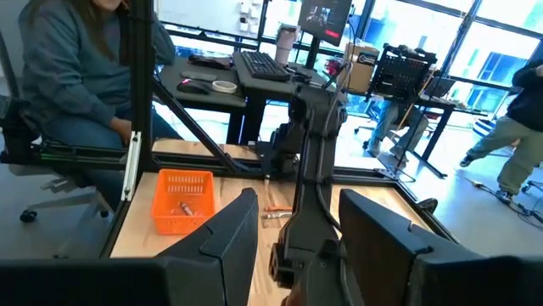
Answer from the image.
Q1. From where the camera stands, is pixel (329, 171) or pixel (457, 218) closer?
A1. pixel (329, 171)

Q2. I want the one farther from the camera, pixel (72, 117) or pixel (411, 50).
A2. pixel (411, 50)

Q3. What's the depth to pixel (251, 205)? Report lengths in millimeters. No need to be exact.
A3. 87

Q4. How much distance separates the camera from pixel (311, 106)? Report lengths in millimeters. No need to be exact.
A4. 384

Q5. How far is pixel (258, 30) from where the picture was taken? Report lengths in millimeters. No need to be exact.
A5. 3058

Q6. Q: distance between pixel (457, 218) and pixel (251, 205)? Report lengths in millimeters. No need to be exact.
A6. 2922

